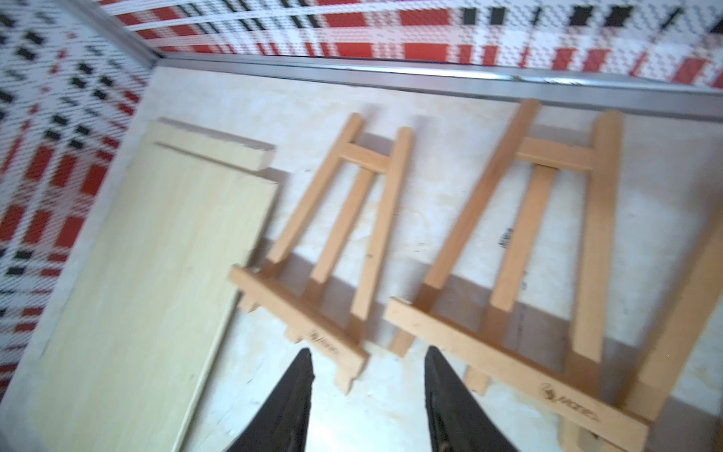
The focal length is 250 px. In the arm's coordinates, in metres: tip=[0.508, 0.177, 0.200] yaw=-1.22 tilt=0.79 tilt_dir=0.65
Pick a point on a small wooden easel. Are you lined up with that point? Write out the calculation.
Small wooden easel: at (340, 344)
Spot straight below the gripper: (411, 329)
Offset right in the picture ≈ -0.068 m
Offset up in the picture ≈ -0.015 m
Picture right, in the arm's axes = (cos(yaw), sin(yaw)) = (cos(-1.22), sin(-1.22)) = (0.344, -0.939)
Picture up, in the arm's axes = (-sin(yaw), cos(yaw)) = (0.939, 0.344)
Move = offset right · picture right + offset up · picture up = -0.068 · (0.344, -0.939) + (-0.015) · (0.939, 0.344) = (-0.037, 0.059) m
Target = tip + move = (0.508, 0.177) + (-0.037, 0.059) = (0.471, 0.236) m
Distance to move = √((-0.037)² + 0.059²) = 0.070 m
Lined up (within 0.02 m)? 0.070 ≥ 0.02, so no
